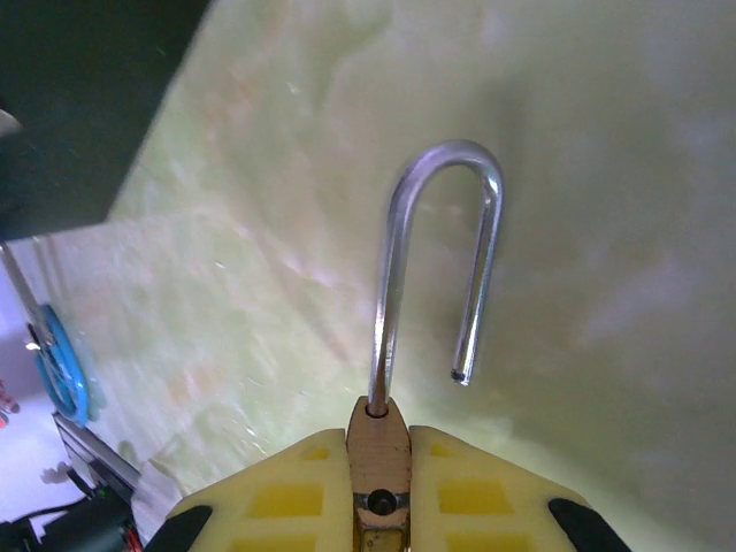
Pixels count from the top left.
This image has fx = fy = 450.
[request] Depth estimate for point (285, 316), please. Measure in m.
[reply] 0.147 meters
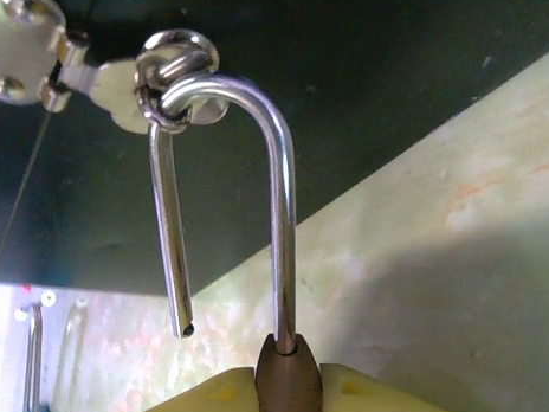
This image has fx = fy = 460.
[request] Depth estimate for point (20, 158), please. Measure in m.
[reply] 0.091 meters
